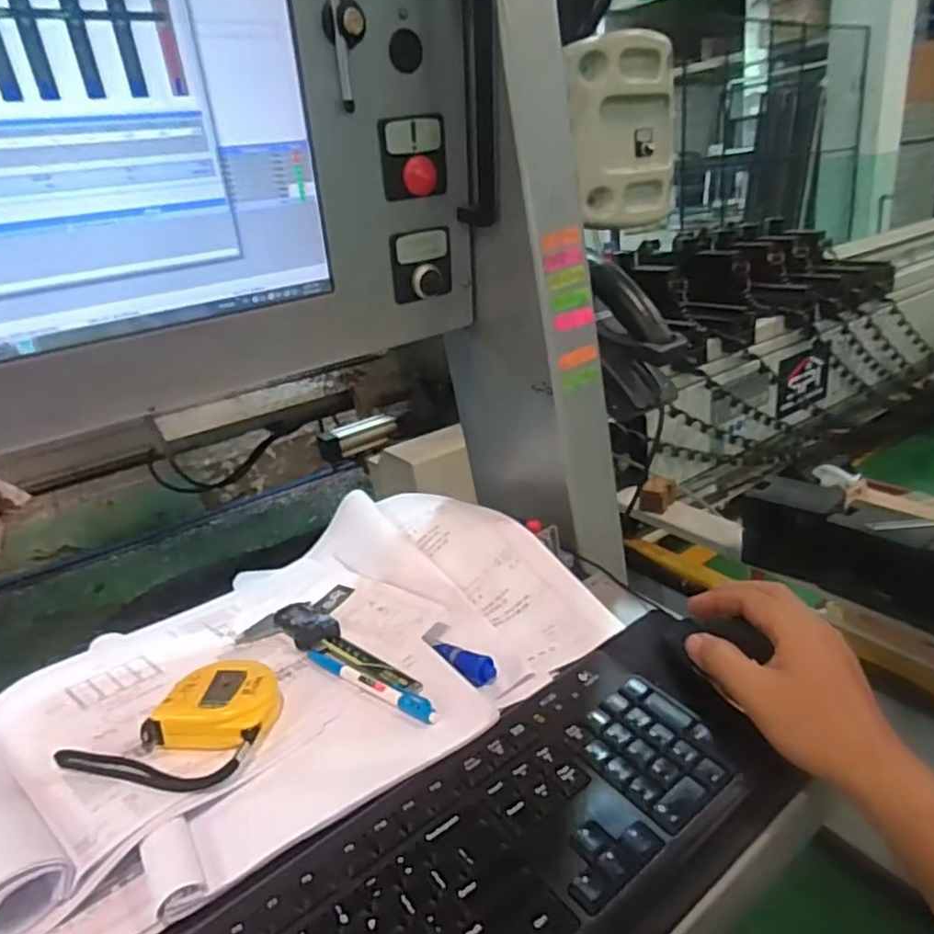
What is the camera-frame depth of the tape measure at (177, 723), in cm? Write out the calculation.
Opposite edges: (89, 775), (271, 668)
Real span across the view ~ 13.7 cm
Apparent span = sqrt((271 - 89)**2 + (775 - 668)**2) = 211 px
Focal length ~ 680 px
Distance from the camera = focal length * real span / apparent span = 680 * 13.7 / 211 = 44.2 cm
